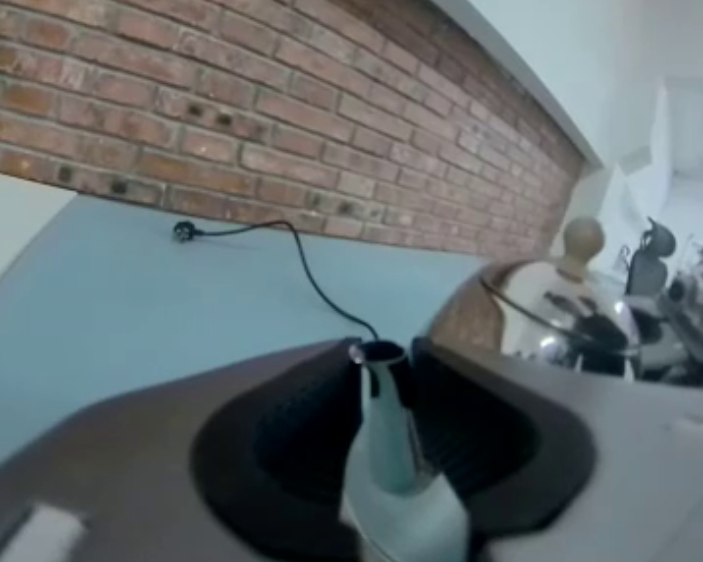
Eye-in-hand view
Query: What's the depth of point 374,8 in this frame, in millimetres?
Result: Roughly 476 mm.
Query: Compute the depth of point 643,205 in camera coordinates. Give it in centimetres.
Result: Approximately 267.2 cm.
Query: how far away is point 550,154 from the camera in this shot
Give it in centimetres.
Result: I'd estimate 111.0 cm.
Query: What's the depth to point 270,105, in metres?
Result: Roughly 0.508 m.
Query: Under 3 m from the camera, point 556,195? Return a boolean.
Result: true
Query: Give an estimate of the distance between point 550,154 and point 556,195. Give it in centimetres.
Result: approx 30.0 cm
